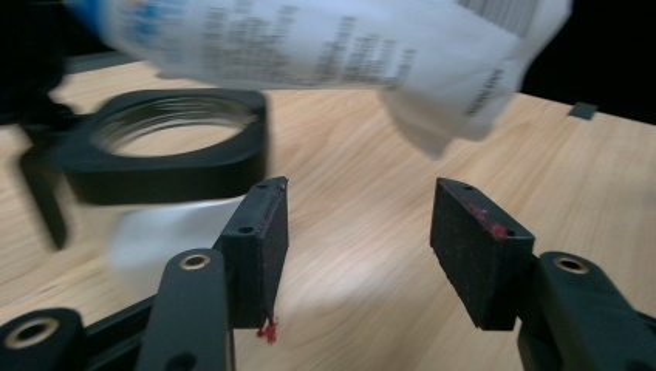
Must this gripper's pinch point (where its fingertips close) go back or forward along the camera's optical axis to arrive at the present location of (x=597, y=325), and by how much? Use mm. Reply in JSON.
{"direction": "back", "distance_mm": 65}

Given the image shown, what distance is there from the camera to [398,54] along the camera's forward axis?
112 millimetres

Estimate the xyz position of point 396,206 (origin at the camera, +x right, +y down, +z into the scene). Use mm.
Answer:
(46, 14, 224)

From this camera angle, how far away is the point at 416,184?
0.803 feet

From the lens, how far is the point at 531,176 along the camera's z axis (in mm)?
258

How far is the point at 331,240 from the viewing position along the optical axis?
19.7 centimetres

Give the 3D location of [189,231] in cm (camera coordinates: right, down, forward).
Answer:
(-5.4, 1.8, 13.0)

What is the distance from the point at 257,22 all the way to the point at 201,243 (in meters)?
0.084

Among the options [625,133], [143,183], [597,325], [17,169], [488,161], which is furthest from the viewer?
[625,133]

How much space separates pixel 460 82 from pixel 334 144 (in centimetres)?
17.8

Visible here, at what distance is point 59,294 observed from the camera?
16.2 centimetres

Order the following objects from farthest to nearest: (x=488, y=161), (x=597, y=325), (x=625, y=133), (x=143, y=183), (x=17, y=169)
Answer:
(x=625, y=133)
(x=488, y=161)
(x=17, y=169)
(x=143, y=183)
(x=597, y=325)

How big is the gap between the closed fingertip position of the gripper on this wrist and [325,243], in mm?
86

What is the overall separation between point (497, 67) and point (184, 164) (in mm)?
112

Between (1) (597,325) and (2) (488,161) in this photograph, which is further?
(2) (488,161)

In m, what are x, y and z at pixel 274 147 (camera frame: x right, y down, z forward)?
(-0.045, -0.032, 0.285)

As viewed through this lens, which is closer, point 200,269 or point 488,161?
point 200,269

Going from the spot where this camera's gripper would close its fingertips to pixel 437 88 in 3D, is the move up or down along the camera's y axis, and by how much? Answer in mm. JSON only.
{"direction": "up", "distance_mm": 42}

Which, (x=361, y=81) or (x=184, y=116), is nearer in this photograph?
(x=361, y=81)

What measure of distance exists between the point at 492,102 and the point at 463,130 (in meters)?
0.015

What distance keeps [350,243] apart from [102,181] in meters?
0.128

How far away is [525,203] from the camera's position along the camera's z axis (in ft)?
0.759

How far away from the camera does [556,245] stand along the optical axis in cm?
19.9

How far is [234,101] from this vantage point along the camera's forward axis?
0.156m

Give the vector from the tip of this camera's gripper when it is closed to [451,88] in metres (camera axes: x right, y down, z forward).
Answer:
(0.035, -0.042, 0.007)

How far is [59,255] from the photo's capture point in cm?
18.2

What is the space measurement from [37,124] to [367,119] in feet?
0.859
